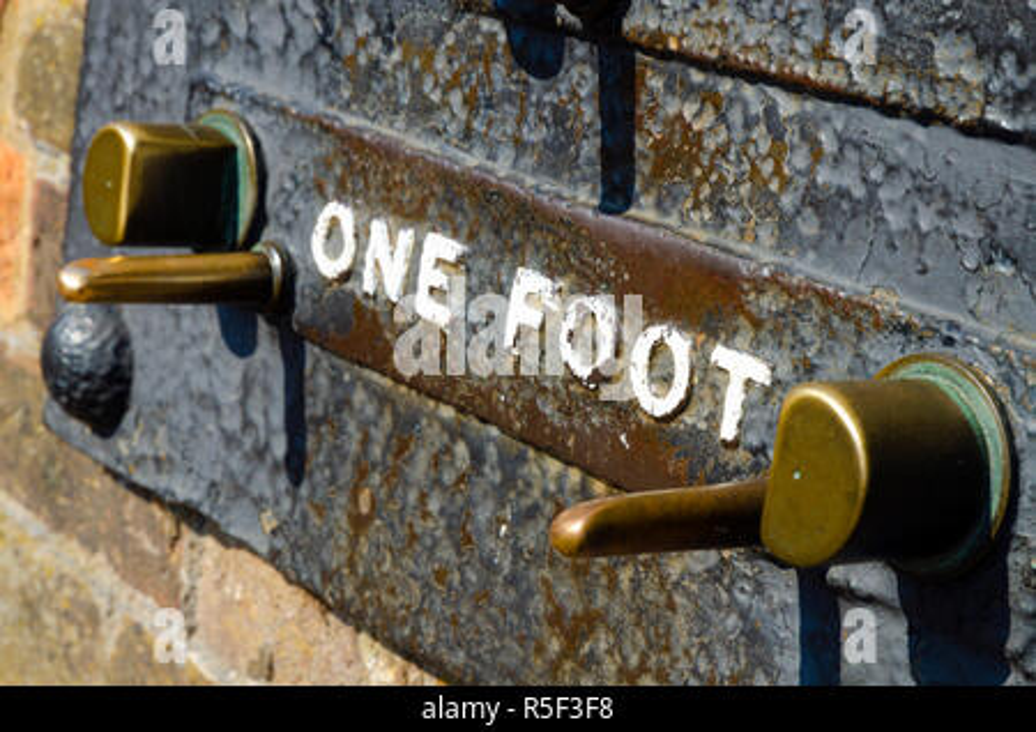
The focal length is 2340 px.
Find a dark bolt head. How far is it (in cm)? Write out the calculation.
Position in the image: (90, 367)
Edge pixels: (81, 307), (100, 433)
Span in pixels = √((100 - 81)² + (433 - 307)²) = 127 px
Real span ≈ 4.7 cm
Depth = focal length · real span / span in pixels = 2340 · 4.7 / 127 = 86.6 cm
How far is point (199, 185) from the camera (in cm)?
76.8
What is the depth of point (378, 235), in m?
0.733
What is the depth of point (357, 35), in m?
0.741
